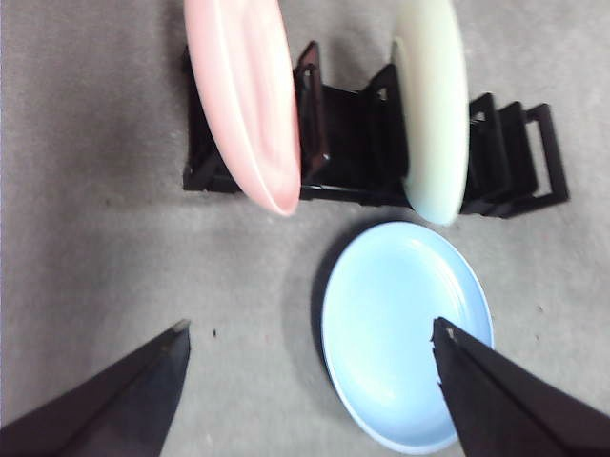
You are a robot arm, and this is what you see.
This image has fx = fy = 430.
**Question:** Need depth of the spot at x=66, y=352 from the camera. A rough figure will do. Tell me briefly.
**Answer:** Approximately 11 inches.

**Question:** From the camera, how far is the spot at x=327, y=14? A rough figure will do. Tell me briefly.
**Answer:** Roughly 19 inches.

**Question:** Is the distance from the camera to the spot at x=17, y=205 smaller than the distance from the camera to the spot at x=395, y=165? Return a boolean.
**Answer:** true

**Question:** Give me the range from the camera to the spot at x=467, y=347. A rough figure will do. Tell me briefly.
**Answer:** That's 4 inches.

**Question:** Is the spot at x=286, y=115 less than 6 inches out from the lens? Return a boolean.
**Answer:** false

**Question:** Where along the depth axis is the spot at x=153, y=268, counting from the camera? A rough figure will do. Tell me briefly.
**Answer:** Its depth is about 13 inches.

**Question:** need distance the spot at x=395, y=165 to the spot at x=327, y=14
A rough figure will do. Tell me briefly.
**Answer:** They're about 8 inches apart.

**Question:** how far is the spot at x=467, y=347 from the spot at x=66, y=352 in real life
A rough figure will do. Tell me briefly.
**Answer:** That's roughly 11 inches.

